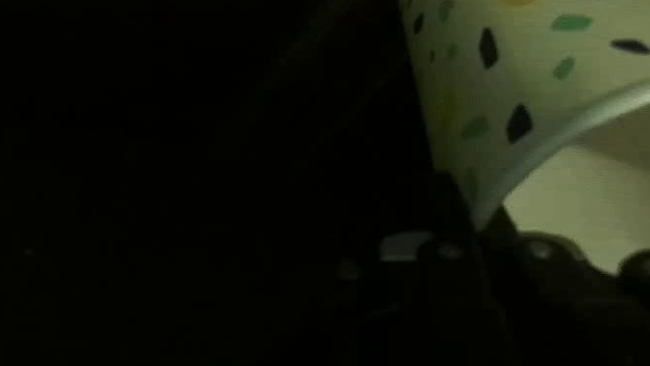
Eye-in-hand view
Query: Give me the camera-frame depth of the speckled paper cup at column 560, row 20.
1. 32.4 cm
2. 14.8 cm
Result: 2.
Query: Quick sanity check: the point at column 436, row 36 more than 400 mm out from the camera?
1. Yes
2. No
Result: 2.
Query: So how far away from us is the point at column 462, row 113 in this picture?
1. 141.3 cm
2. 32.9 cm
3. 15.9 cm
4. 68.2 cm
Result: 3.
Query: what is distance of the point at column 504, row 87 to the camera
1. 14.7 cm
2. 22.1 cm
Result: 1.
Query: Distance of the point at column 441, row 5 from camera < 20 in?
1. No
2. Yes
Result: 2.
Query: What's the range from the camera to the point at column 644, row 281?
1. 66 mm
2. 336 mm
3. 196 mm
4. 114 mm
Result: 4.
